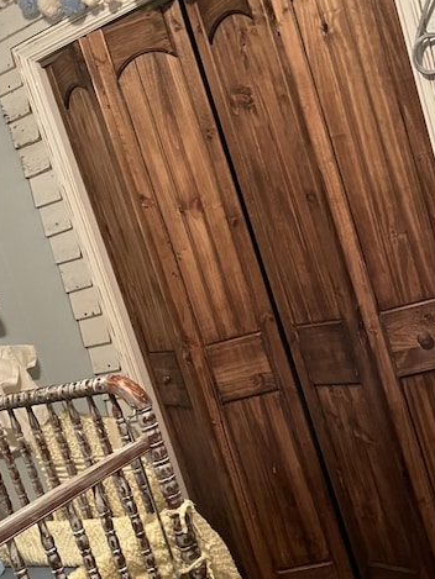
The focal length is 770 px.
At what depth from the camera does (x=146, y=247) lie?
249 centimetres

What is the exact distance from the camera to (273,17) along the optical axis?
213 cm

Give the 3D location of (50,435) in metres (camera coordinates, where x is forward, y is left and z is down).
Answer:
(2.35, 0.50, 0.44)

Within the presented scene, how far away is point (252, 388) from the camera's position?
2439 millimetres

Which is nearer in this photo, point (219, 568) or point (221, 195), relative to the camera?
point (219, 568)

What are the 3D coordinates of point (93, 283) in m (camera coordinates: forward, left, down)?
(2.66, 0.42, -0.02)

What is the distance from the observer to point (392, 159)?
2035mm

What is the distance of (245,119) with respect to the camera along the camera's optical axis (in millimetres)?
2260

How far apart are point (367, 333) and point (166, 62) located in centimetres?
99

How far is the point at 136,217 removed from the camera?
2489 millimetres

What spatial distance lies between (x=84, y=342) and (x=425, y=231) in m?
1.29

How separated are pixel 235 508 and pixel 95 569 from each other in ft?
3.57

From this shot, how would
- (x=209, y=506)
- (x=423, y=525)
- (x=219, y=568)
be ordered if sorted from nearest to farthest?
(x=219, y=568), (x=423, y=525), (x=209, y=506)

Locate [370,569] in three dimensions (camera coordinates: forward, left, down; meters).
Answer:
(2.39, -0.49, 0.90)

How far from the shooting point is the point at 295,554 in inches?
98.2

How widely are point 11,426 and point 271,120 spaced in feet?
3.63

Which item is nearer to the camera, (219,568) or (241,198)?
(219,568)

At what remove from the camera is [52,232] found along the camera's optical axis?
272cm

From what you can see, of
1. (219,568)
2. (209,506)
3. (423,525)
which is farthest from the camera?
(209,506)

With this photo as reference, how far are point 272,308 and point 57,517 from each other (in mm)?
871

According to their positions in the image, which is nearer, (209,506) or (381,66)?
(381,66)

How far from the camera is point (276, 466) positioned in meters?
2.46

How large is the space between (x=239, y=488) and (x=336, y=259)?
0.86 metres
